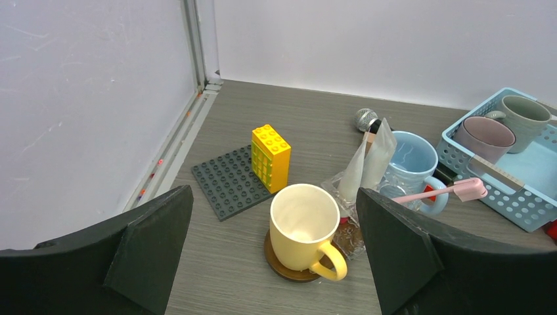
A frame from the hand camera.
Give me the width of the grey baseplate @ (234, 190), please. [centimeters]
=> 9.1 centimeters
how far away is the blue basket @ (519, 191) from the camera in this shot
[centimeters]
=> 44.5 centimeters
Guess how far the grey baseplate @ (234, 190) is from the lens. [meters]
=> 0.490 meters
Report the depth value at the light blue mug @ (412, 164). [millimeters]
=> 478 millimeters
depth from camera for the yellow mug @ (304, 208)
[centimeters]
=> 38.0 centimeters
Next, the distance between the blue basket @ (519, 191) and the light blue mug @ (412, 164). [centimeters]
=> 16.4 centimeters
